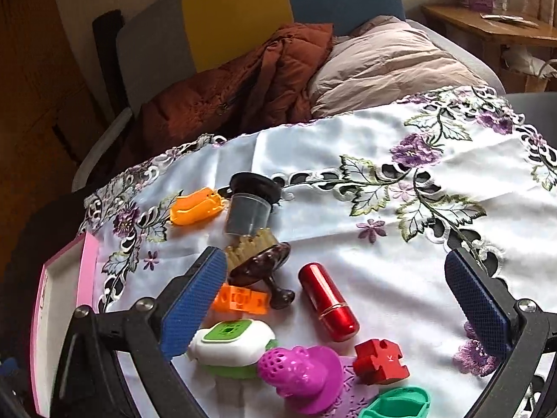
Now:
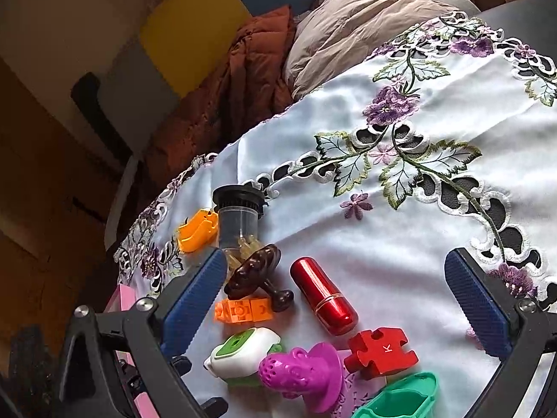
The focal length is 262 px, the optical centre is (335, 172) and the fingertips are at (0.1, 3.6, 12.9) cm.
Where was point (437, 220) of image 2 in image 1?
[441, 259]
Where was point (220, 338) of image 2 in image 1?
[208, 322]
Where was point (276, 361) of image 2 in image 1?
[283, 355]
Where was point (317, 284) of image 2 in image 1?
[326, 290]
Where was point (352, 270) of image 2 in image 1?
[359, 285]
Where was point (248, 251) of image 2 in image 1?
[266, 242]
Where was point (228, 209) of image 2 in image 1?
[245, 196]
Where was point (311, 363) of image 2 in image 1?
[313, 363]
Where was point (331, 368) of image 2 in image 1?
[328, 371]
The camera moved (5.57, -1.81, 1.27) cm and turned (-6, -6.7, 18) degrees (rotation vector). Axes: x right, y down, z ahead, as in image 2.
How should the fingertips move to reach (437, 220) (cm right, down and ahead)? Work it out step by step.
Match in image 1: (441, 259)
Lens distortion: too large to triangulate
Estimated depth ~ 19.2 cm
Right of the camera ~ 8.0 cm
Down from the camera ~ 3.7 cm
From the fingertips = (right, down, depth) - fingertips = (8.0, 3.7, 19.2) - (0.1, 3.6, 12.9) = (7.9, 0.1, 6.3) cm
Would the fingertips close on that exact spot? no
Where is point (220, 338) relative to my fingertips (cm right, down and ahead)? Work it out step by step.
Match in image 1: (208, 322)
Lens distortion: too large to triangulate
Estimated depth ~ 20.8 cm
Right of the camera ~ -11.7 cm
Down from the camera ~ 16.9 cm
From the fingertips = (right, down, depth) - fingertips = (-11.7, 16.9, 20.8) - (0.1, 3.6, 12.9) = (-11.8, 13.3, 7.9) cm
Would the fingertips close on that exact spot? no
